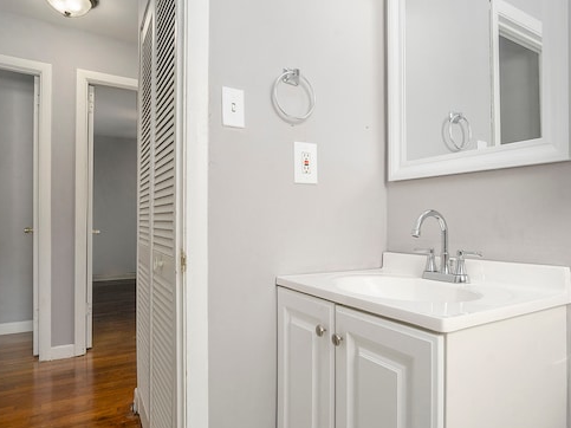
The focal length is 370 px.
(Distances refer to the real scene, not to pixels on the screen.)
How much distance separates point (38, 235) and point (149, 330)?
1790 mm

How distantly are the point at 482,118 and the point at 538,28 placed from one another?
276 millimetres

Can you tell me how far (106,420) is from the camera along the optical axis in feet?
6.26

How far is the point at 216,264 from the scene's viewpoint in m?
1.14

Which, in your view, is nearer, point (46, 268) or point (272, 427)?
point (272, 427)

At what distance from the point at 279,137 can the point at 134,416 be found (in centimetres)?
168

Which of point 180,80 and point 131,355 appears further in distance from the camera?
point 131,355

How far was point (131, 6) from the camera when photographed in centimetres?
273

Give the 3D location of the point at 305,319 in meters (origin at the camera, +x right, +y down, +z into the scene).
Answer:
(0.06, 0.31, 1.08)

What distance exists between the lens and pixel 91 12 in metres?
2.79

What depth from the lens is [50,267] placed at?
9.42 ft

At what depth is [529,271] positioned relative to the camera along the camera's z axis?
1.00 m

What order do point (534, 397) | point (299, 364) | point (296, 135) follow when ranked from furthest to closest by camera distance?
point (296, 135)
point (299, 364)
point (534, 397)

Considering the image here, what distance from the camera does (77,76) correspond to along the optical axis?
2.99 metres

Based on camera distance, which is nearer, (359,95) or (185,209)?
(185,209)

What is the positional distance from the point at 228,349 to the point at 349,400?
1.39 ft

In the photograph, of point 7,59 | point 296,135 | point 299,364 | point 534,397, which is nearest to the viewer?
point 534,397

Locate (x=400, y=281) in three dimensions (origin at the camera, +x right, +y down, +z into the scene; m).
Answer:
(0.40, 0.24, 1.26)

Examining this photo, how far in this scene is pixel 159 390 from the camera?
1.42m

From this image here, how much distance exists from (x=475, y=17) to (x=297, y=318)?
1.16m

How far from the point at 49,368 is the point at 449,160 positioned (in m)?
2.90

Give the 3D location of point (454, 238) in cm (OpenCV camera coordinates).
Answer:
(58, 8, 123)

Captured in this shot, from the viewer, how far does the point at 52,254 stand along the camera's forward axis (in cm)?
289
